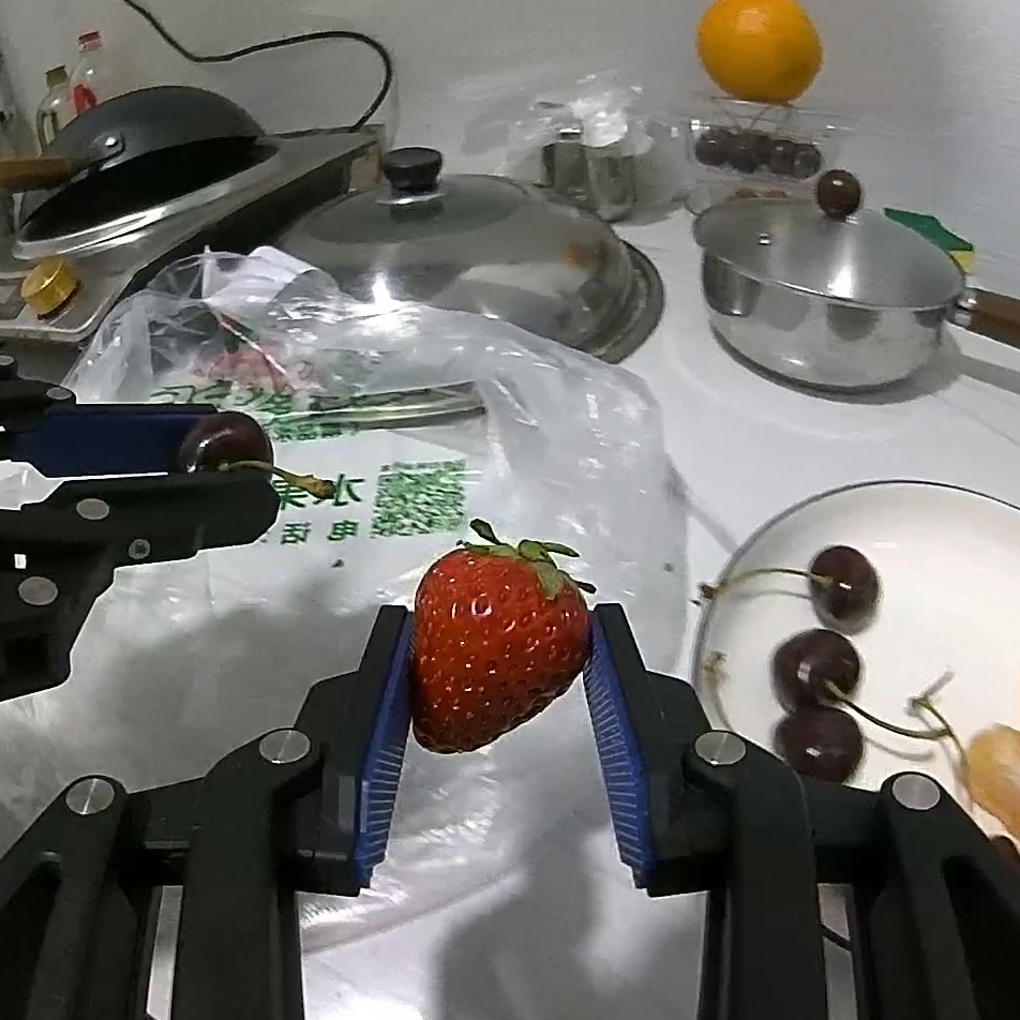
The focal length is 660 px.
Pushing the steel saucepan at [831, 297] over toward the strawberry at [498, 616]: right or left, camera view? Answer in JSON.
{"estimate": "left"}
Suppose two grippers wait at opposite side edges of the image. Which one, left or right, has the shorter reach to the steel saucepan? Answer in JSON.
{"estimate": "right"}
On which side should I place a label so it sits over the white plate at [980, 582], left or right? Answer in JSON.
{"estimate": "right"}
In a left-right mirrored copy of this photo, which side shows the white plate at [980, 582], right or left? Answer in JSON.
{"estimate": "left"}
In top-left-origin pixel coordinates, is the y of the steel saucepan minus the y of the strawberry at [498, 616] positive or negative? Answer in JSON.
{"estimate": "negative"}
